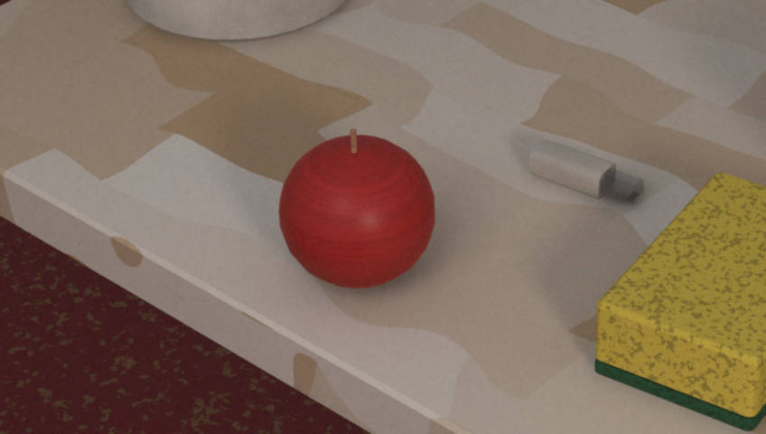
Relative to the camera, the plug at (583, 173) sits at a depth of 87.2cm.
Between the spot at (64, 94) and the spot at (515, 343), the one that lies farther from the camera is the spot at (64, 94).
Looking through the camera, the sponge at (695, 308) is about 75.6cm away.
